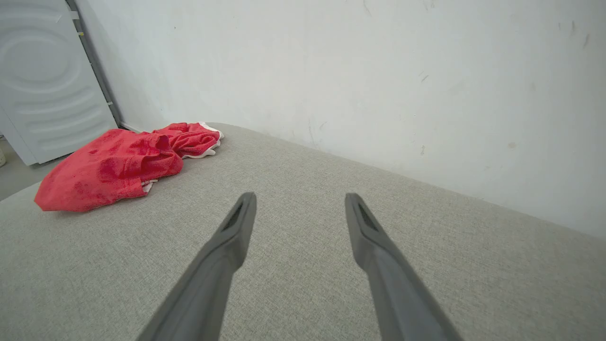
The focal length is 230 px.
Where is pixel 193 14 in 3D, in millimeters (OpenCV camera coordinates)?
(-301, -436, 638)

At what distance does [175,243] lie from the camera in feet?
0.744

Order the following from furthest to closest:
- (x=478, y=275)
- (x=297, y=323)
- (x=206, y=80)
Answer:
(x=206, y=80) > (x=478, y=275) > (x=297, y=323)

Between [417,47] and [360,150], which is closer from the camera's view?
[417,47]

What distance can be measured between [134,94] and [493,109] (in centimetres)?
142.6

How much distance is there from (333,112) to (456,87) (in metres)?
0.233

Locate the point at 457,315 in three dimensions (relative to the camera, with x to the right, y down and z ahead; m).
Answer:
(0.114, 0.106, 0.166)

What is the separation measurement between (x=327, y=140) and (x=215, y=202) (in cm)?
34.8

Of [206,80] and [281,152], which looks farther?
[206,80]

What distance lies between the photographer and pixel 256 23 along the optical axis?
529 millimetres

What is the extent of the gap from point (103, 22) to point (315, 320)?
146.9cm

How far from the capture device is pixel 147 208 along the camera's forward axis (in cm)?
27.3

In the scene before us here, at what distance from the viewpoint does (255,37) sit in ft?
1.805

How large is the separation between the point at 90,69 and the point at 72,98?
18.3 centimetres

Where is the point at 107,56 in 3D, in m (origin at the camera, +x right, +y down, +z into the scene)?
(-0.996, -0.592, 1.159)

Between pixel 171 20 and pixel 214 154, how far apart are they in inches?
23.53

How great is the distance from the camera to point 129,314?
0.573 feet

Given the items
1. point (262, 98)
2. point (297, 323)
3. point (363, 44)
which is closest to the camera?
point (297, 323)

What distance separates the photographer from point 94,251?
226 millimetres

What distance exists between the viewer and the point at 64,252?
23.1cm

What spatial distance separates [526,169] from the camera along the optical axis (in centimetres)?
34.8

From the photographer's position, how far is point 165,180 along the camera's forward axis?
0.322 m

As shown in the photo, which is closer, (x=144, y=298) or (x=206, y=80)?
(x=144, y=298)
